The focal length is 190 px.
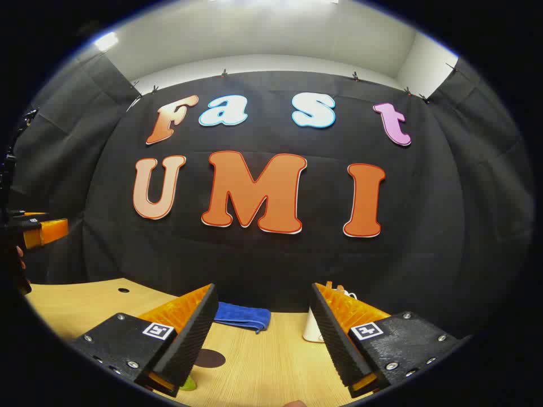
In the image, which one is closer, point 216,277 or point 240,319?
point 240,319

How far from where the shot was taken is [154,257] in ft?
1.947

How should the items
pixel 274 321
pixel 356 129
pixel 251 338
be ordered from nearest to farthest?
pixel 251 338, pixel 274 321, pixel 356 129

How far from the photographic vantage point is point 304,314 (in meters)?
0.560

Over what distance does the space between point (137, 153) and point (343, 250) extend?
40.24 inches

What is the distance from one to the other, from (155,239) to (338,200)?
0.717m

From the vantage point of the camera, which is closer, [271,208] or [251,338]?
[251,338]

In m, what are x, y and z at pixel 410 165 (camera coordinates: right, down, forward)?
(0.603, -0.190, 0.595)

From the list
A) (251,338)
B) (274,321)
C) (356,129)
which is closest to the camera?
(251,338)

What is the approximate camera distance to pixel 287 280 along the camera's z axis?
22.42 inches

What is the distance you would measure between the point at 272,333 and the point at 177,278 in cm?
42.2

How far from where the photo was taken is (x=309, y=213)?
23.36 inches

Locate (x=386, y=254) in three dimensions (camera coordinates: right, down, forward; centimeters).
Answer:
(42.2, 20.5, 54.4)

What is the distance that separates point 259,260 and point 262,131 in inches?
21.65

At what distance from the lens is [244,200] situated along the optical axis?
614 mm

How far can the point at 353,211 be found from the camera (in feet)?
1.893

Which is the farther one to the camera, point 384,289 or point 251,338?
point 384,289

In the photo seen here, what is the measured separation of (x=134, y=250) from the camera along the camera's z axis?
0.600 m

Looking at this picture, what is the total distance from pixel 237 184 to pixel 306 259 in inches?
14.79

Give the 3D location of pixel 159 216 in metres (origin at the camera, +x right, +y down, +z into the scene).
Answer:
(-0.444, 0.055, 0.619)

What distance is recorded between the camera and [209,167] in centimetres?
64.8

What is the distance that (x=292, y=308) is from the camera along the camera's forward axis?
0.564 metres

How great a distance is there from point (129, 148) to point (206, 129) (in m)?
0.463
